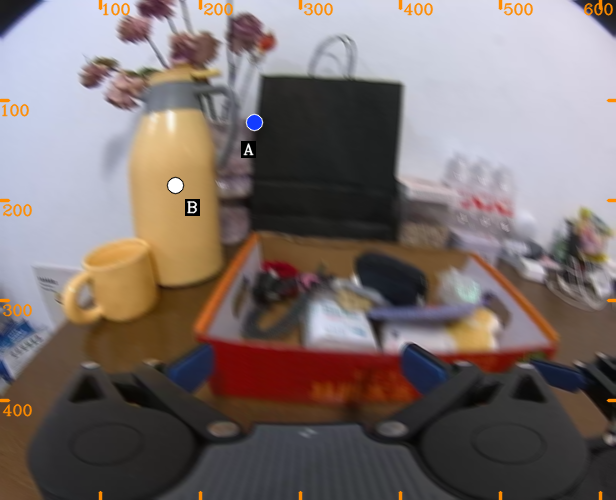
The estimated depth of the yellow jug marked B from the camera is 13.4 in.
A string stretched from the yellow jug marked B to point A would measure 8.5 in.
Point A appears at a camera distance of 18.1 in.
